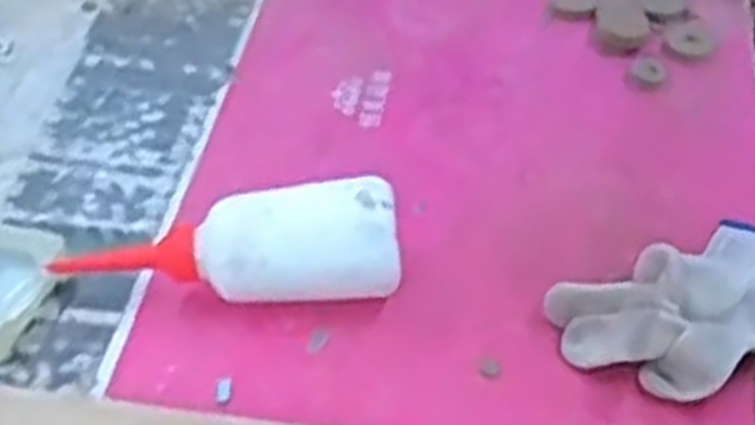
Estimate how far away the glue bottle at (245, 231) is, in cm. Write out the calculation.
Opposite edges: (45, 266), (398, 244)
True size ≈ 18.3 cm
Size in the image = sqrt((398 - 45)^2 + (266 - 244)^2) = 354 px
Focal length ≈ 1070 px
Depth = focal length * true size / size in the image = 1070 * 18.3 / 354 = 55.3 cm
